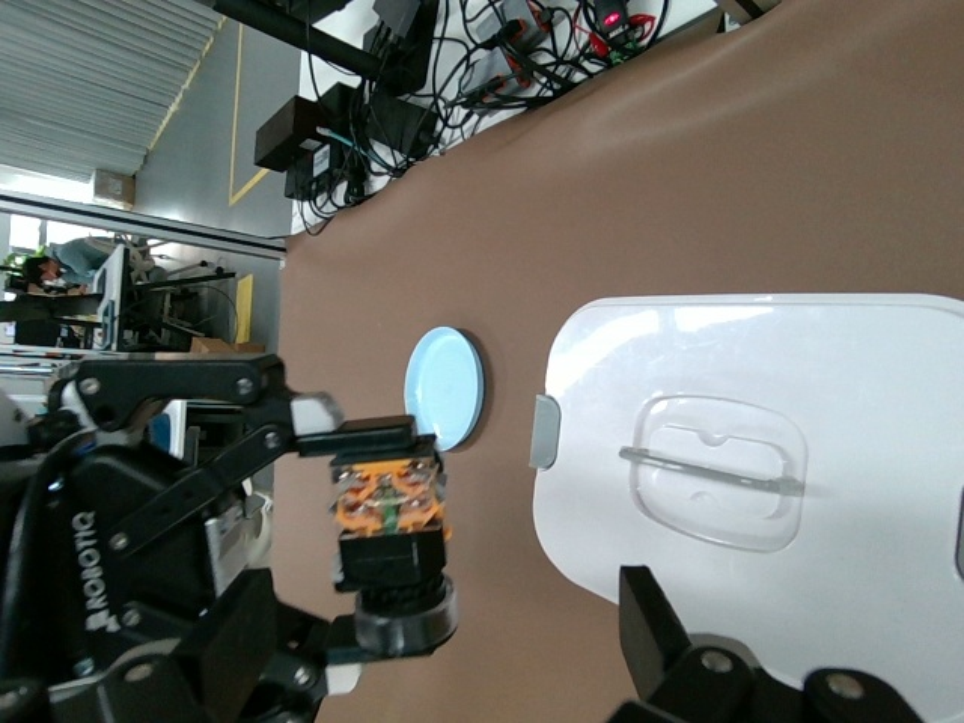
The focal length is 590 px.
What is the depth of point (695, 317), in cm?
41.4
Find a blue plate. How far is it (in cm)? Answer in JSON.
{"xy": [443, 377], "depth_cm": 86.6}
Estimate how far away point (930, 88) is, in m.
0.442
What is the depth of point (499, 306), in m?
0.806
